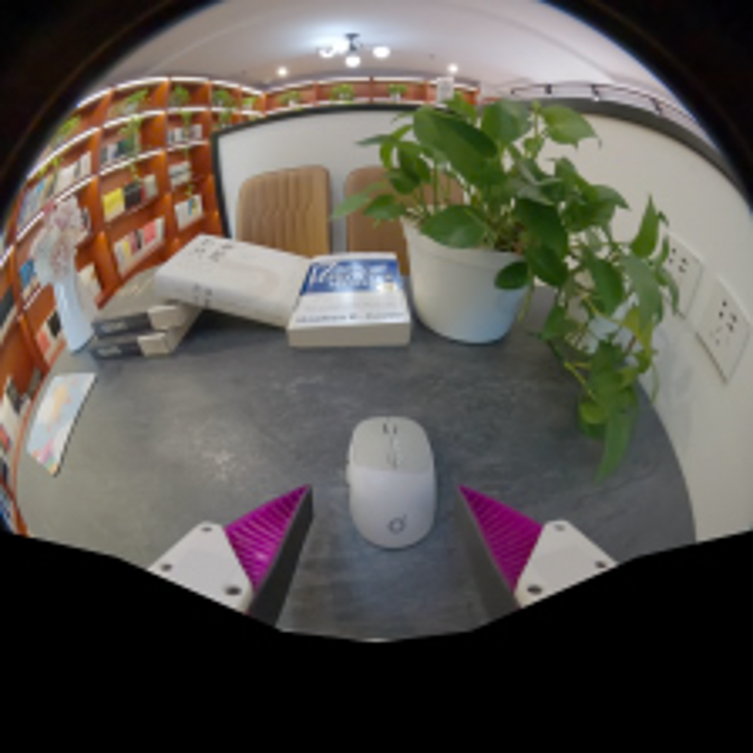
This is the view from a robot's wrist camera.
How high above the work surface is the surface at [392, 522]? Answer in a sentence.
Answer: Its height is 2.6 centimeters.
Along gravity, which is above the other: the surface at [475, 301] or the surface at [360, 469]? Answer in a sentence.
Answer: It's the surface at [475, 301].
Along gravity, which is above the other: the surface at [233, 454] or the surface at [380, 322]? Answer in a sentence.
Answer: It's the surface at [380, 322].
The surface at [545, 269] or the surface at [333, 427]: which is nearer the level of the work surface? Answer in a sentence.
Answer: The surface at [333, 427] is lower.
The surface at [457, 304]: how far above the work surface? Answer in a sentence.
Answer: Its height is 5.5 centimeters.
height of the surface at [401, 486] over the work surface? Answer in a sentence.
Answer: It's 3.7 centimeters up.
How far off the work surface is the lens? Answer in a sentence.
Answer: It's 21.9 centimeters up.
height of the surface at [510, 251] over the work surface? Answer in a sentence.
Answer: It's 13.0 centimeters up.
